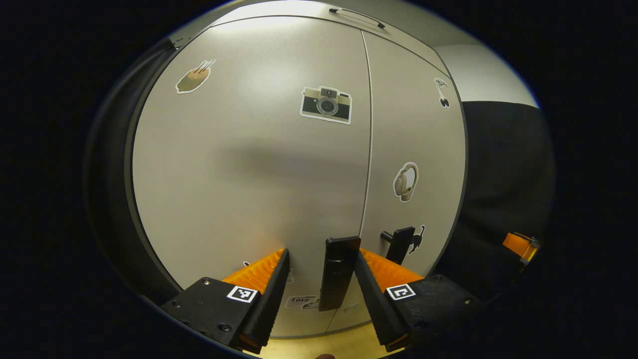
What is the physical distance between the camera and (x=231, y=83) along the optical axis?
103 mm
